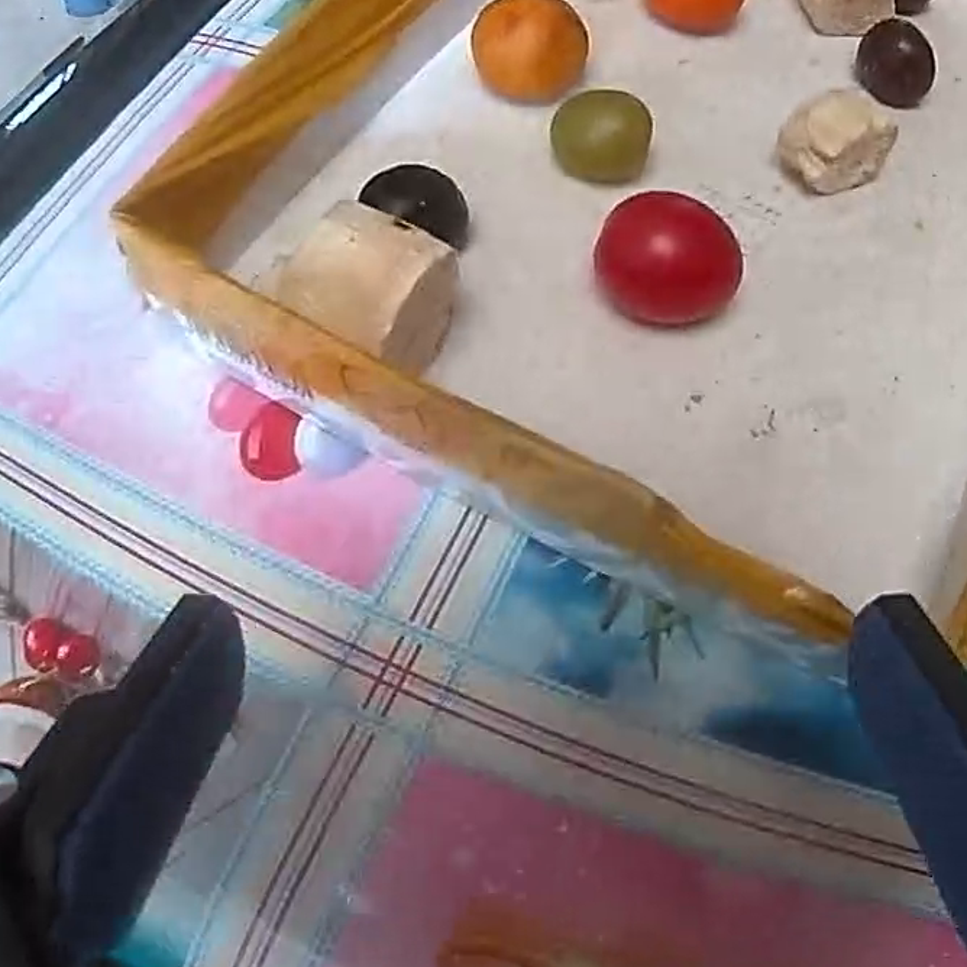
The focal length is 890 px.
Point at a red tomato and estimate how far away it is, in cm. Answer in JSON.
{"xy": [665, 251], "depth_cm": 18.9}
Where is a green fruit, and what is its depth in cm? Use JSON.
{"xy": [600, 133], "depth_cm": 21.8}
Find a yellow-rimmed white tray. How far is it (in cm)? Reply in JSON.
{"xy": [801, 453], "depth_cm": 18.8}
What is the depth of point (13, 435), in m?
0.176
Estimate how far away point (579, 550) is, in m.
0.164
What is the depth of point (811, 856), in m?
0.137
